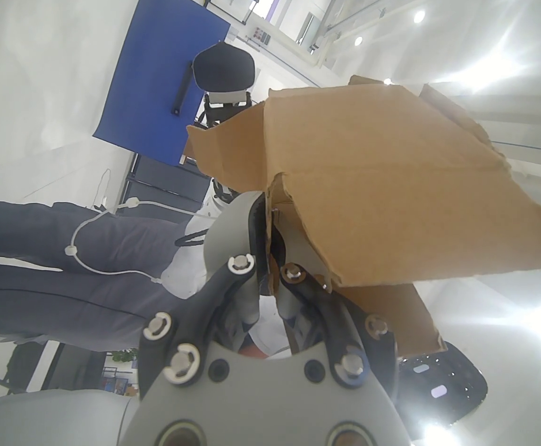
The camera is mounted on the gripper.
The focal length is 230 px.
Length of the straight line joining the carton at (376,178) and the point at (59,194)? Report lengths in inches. Around 102.8 in
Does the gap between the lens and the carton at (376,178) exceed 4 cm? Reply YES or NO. YES
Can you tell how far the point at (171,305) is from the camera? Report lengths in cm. Around 71.1 cm
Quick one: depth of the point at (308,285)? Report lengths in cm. Around 8.6 cm
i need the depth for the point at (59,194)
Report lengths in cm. Around 187.5 cm
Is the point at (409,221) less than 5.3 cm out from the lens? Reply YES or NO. NO
